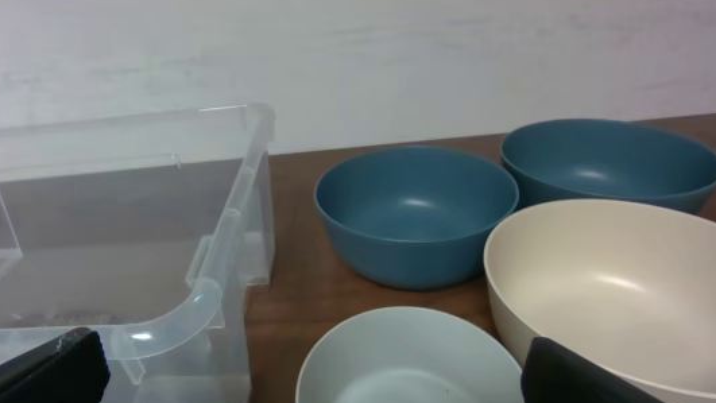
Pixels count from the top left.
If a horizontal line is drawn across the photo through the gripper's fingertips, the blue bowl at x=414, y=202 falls above it.
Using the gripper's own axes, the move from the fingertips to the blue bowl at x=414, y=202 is 107 millimetres to the right, 108 millimetres down and 338 millimetres forward.
